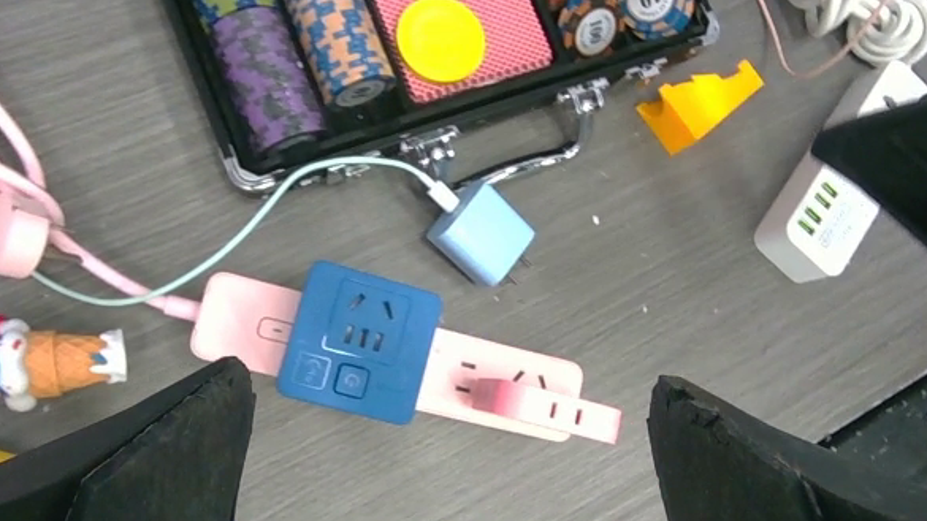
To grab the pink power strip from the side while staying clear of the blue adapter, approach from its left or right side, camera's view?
right

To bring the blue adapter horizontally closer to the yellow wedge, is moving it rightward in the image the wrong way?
no

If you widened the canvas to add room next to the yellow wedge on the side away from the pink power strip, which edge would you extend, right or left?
right

